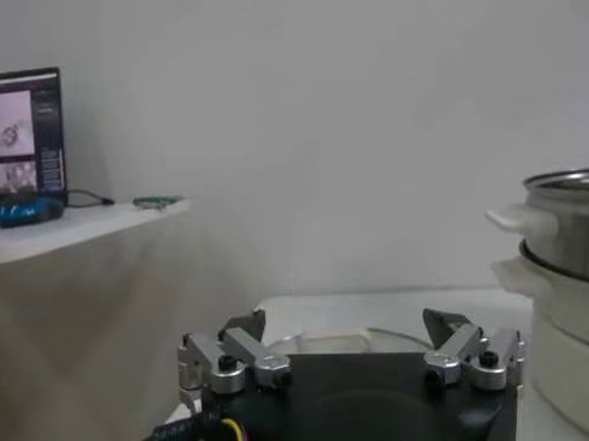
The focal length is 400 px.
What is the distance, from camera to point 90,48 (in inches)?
31.76

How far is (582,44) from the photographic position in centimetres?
59.4

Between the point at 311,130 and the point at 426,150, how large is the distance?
211mm

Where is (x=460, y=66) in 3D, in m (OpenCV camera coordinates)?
(0.280, -0.261, 0.646)

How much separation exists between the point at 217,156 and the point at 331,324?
0.388 m

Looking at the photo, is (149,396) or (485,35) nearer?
(485,35)

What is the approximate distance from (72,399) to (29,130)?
62.2 centimetres

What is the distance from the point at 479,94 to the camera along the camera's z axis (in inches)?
25.44

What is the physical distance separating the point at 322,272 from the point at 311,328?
16.5 centimetres

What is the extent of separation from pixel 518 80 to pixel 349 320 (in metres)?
0.486

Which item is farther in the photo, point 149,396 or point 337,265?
point 149,396

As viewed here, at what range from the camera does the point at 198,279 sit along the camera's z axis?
2.726 ft

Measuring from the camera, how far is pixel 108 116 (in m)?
0.821

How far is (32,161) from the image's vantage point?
770 mm

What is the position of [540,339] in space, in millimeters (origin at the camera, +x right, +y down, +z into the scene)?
(247, 120, 375)

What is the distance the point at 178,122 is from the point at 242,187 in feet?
0.587

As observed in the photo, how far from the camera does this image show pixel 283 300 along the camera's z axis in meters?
0.753

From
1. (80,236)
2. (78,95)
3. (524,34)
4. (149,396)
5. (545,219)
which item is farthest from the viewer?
(149,396)

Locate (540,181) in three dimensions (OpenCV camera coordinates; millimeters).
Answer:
(286, -45, 435)

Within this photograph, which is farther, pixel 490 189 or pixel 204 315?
pixel 204 315

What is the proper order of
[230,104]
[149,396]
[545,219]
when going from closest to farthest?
[545,219], [230,104], [149,396]

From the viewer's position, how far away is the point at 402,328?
576 millimetres

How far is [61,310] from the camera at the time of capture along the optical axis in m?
0.925
